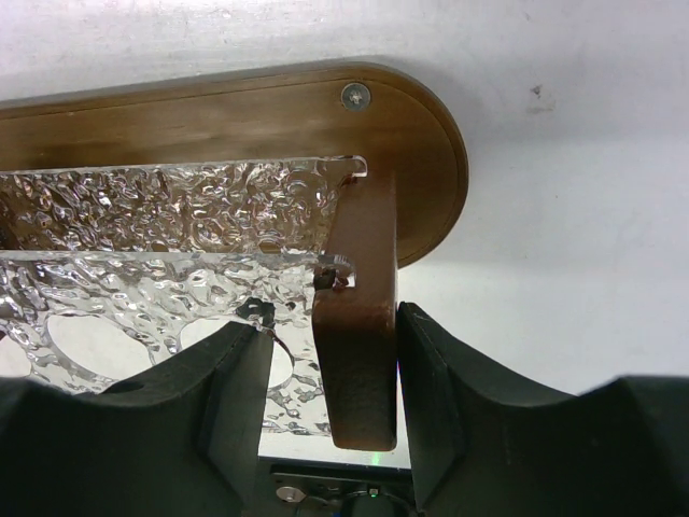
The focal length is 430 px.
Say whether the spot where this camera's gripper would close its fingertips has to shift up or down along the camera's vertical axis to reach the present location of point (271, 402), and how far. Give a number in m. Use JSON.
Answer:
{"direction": "down", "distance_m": 0.026}

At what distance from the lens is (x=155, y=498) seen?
6.0 cm

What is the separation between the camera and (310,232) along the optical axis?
0.522ft

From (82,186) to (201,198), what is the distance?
4.9cm

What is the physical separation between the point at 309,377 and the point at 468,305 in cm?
16.1

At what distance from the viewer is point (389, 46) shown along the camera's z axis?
17.6 centimetres

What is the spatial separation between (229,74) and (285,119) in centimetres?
4.2

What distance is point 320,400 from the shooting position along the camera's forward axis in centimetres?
12.2

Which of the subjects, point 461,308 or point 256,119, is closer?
point 256,119

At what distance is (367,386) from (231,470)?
3.5 centimetres

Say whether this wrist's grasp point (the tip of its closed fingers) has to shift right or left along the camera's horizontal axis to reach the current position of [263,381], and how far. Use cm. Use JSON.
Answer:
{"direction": "left", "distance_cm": 2.0}

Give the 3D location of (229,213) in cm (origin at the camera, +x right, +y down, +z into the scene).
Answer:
(-4.2, -1.6, 15.9)

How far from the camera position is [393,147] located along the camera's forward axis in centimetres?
17.4

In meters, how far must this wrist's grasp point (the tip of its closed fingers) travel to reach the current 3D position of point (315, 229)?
0.031

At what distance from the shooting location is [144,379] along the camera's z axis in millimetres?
78

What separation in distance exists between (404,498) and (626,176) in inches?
12.32

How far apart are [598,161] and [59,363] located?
0.230m

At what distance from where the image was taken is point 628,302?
0.787 feet

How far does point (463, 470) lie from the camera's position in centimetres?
7.0

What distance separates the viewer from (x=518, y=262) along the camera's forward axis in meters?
0.232

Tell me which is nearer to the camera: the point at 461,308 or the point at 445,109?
the point at 445,109

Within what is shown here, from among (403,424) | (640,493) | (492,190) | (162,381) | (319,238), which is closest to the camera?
(640,493)

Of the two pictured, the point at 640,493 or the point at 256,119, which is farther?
the point at 256,119

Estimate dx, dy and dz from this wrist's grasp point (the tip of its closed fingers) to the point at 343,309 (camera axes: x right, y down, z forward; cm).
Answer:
(0.3, -0.7, -5.7)

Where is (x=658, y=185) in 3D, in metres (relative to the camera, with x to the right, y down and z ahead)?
(0.150, -0.034, 0.198)

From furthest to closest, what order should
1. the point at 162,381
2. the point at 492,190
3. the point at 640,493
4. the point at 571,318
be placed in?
the point at 571,318 > the point at 492,190 > the point at 162,381 > the point at 640,493

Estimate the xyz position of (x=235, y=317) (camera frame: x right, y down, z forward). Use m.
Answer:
(-0.028, 0.016, 0.110)
